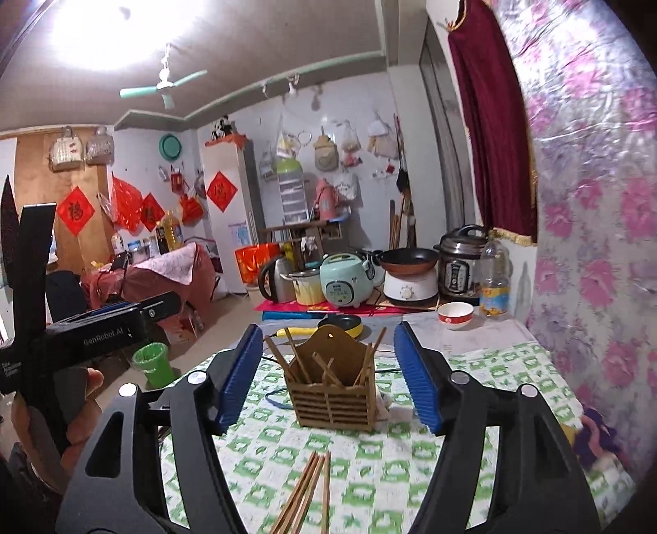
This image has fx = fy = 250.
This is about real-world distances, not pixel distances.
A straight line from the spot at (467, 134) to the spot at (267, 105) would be 226.2 cm long.
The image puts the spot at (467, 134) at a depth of 103.5 cm.
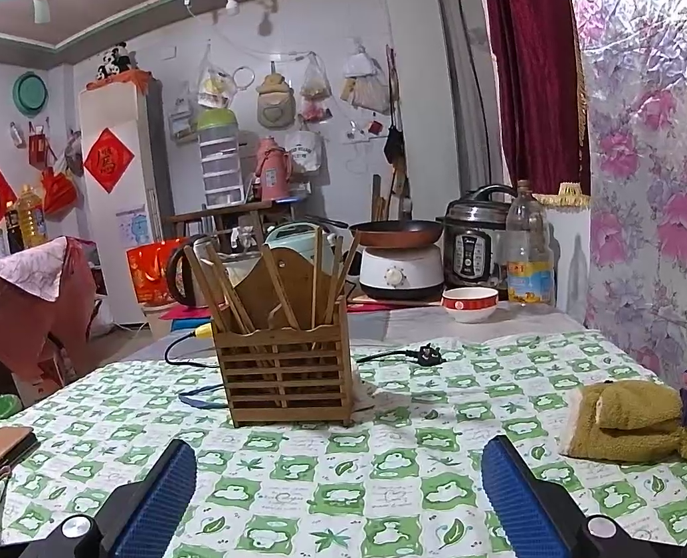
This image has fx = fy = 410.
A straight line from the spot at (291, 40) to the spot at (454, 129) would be 121.7 cm long.
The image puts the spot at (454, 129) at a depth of 226.5 cm.
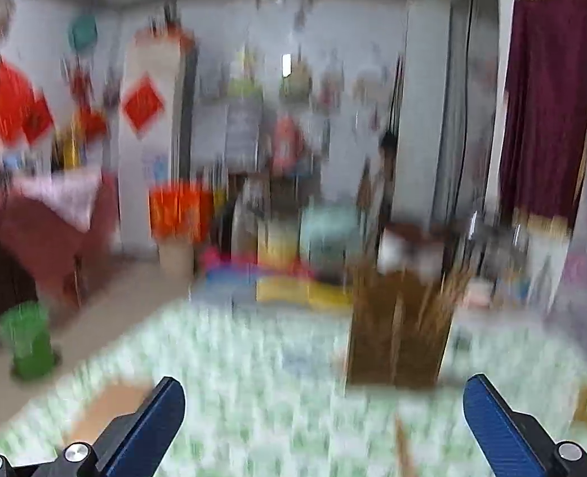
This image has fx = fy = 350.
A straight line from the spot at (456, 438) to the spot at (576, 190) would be 74.5 cm long.
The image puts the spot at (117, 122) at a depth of 263.9 cm.
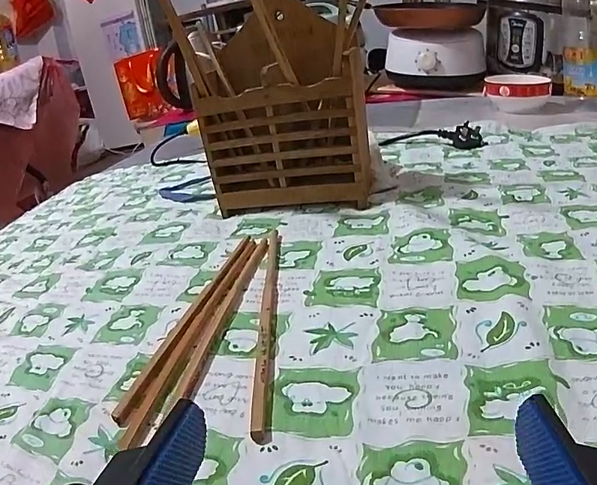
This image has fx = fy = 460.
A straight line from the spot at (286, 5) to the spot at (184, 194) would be 23.0 cm long.
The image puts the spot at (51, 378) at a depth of 25.2 cm.
